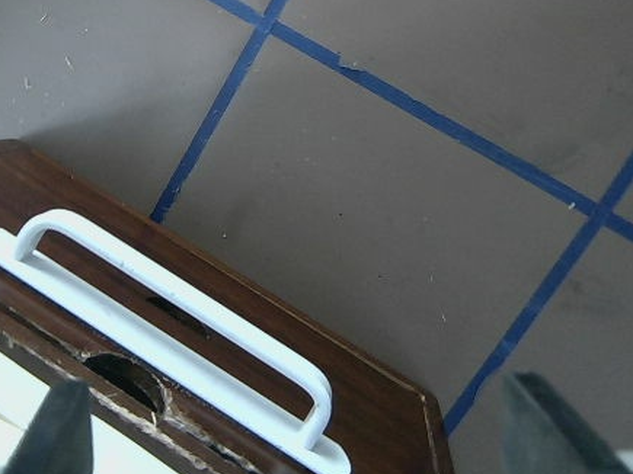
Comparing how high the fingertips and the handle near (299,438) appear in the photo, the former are higher.
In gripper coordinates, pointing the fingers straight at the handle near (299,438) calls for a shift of 1.2 cm right and 8.6 cm down.
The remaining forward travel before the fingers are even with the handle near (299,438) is 13.2 cm.
